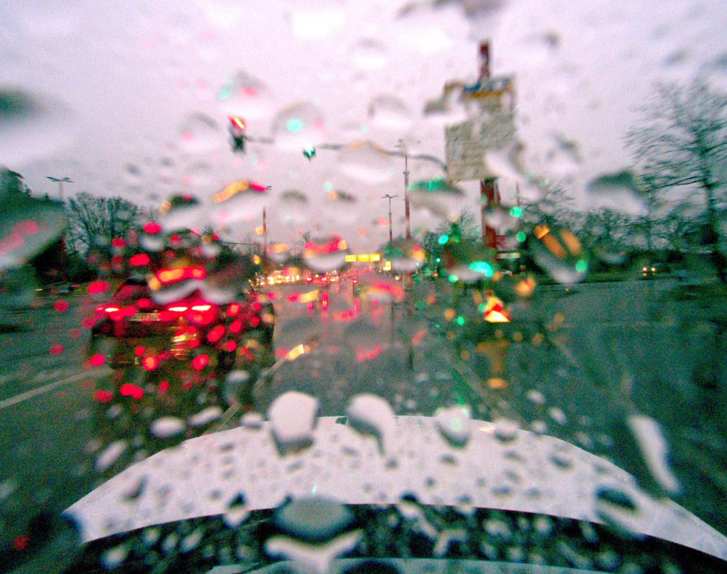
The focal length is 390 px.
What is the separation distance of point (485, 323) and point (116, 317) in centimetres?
766

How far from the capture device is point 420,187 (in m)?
11.5

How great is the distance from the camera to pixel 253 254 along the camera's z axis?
4462 centimetres

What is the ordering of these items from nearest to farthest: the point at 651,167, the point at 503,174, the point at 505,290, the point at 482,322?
1. the point at 505,290
2. the point at 503,174
3. the point at 482,322
4. the point at 651,167

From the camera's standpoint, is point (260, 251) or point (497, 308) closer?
point (497, 308)

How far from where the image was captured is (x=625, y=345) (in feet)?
25.9

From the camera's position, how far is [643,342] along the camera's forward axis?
7.91 m

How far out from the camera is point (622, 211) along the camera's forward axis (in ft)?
150

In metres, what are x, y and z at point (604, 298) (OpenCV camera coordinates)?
(5.41, 0.24, 8.73)

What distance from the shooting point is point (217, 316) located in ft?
18.3

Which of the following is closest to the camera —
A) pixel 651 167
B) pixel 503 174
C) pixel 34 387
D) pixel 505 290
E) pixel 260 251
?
pixel 34 387

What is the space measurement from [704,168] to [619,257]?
59642mm

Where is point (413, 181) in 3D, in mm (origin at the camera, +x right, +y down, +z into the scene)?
(1478, -3131, 11416)

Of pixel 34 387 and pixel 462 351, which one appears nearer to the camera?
pixel 34 387

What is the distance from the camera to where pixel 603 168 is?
33.0 ft

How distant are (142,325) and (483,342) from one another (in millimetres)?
7318

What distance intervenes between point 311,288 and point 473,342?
2381 centimetres

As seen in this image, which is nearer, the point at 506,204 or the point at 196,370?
the point at 196,370

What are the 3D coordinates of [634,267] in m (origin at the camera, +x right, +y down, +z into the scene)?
(52.04, -3.75, 74.60)

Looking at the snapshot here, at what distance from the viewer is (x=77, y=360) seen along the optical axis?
16.0ft

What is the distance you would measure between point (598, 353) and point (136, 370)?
7.63 m

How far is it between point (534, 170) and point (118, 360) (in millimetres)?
10614

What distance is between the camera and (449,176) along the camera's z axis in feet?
36.7
